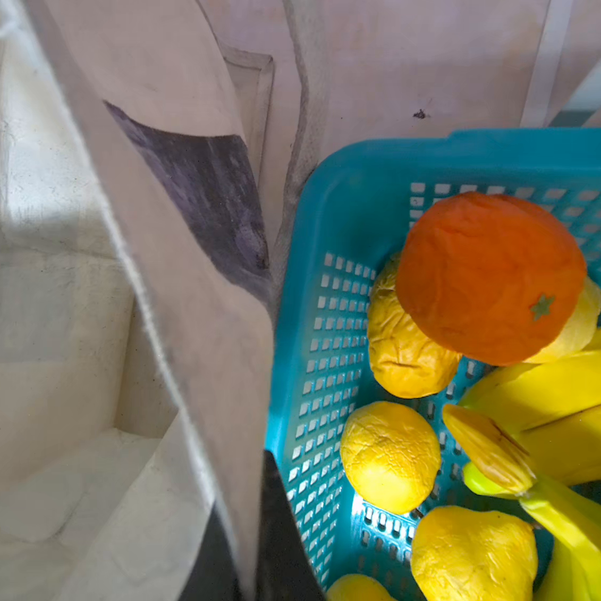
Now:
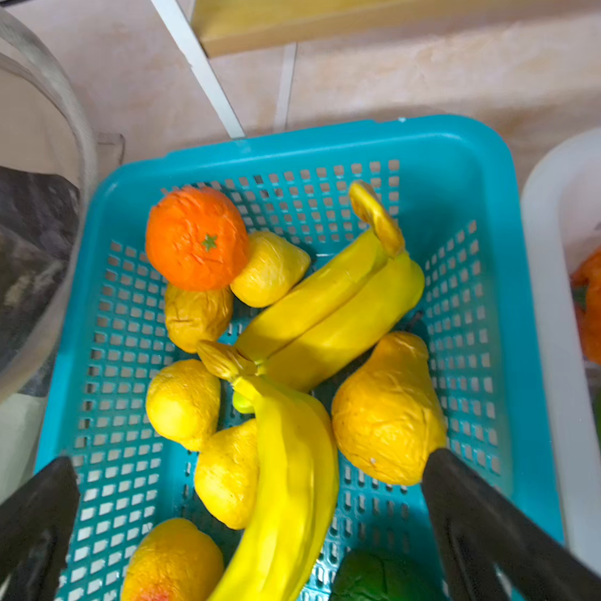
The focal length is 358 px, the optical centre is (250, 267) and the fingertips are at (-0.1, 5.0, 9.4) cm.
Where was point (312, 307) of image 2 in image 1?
out of view
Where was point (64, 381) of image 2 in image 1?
[276, 442]
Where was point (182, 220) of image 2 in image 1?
[508, 271]
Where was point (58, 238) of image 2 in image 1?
[251, 236]
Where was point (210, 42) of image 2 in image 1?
out of view
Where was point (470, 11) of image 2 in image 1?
out of view
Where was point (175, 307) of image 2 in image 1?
[394, 344]
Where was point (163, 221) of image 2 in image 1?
[472, 264]
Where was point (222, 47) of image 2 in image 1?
out of view
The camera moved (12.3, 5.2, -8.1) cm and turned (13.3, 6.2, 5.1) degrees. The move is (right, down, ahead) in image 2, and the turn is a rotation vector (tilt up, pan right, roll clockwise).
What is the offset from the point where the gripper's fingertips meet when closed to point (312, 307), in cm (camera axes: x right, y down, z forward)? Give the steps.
Match in image 1: out of view, so can't triangulate
Estimated depth ≈ 25.6 cm
Right of the camera ≈ 4.5 cm
Down from the camera ≈ 2.7 cm
Offset = (right, down, depth) − fingertips = (4.5, 2.7, 25.6) − (-0.1, 5.0, 9.4) = (4.6, -2.3, 16.2) cm
If I closed now, would that point be between the fingertips? no
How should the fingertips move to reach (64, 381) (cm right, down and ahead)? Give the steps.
Match in image 1: (276, 442)
Lens distortion: small
Without the rotation = (276, 442) rotated by (-13.3, -6.2, -5.1) degrees = (260, 557)
Disparity in x = 260 − 64 = 196 px
Pixels from centre = 260 − 250 = 10 px
Depth = (focal length × move right − pixels from centre × move ahead) / disparity = (358 × 12.3 − 10 × (-8.1)) / 196 = (4403.4 − (-81)) / 196 = 4484.4 / 196 = 22.9 cm
Right of the camera ≈ -11.9 cm
Down from the camera ≈ 6.8 cm
Offset = (right, down, depth) − fingertips = (-11.9, 6.8, 22.9) − (-0.1, 5.0, 9.4) = (-11.8, 1.8, 13.5) cm
If I closed now, would that point be between the fingertips? no
